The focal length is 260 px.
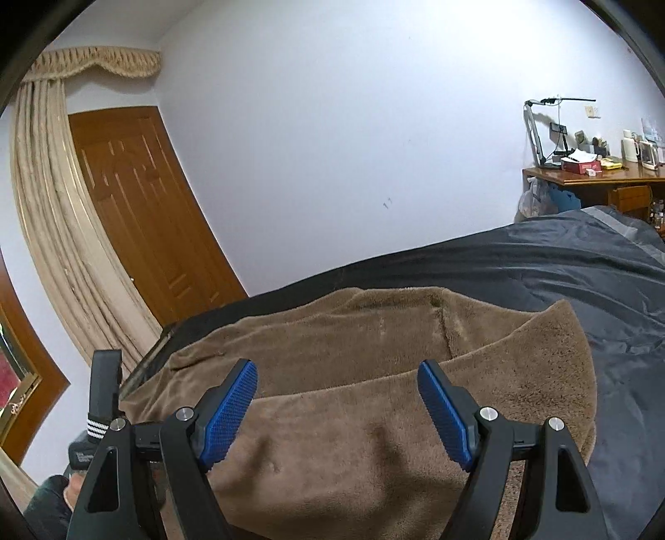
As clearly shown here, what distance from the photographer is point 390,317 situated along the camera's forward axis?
11.43 inches

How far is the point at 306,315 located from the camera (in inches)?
14.11

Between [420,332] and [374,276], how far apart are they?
7.35 inches

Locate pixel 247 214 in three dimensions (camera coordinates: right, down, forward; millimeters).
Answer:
(-598, -519, 1597)

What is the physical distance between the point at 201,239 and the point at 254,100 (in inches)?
39.82

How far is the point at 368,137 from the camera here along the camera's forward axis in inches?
48.17

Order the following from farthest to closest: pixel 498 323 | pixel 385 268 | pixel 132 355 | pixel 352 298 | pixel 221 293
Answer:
pixel 221 293, pixel 132 355, pixel 385 268, pixel 352 298, pixel 498 323

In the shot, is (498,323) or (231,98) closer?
(498,323)

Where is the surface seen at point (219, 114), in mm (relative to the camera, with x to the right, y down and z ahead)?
(-743, -1119, 1214)

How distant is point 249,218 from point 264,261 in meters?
0.330

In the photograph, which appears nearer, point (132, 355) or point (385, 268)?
point (385, 268)

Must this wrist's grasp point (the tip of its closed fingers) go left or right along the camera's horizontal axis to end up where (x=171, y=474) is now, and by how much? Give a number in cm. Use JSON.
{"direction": "left", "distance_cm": 4.4}

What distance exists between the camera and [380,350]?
0.838 feet

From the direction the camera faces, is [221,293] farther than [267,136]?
Yes

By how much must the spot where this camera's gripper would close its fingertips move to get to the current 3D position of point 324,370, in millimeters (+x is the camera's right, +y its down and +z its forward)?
(-14, 46, 135)

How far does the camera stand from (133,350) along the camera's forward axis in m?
0.851

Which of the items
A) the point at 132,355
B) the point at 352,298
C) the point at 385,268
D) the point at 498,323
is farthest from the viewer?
the point at 132,355

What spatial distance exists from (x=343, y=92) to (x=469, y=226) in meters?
1.071

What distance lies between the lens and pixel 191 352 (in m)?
0.393

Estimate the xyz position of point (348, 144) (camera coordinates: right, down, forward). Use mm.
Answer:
(61, -821, 1263)

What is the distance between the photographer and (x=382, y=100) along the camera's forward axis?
108.8cm

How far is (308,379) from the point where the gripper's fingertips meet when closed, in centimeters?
14.8

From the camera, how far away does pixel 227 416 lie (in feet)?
0.257

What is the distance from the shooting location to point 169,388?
13.38 inches

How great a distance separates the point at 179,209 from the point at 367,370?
1763 millimetres

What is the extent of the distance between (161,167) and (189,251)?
0.652 metres

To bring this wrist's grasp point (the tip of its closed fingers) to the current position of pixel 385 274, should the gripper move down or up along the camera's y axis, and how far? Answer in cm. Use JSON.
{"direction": "up", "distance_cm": 6.6}
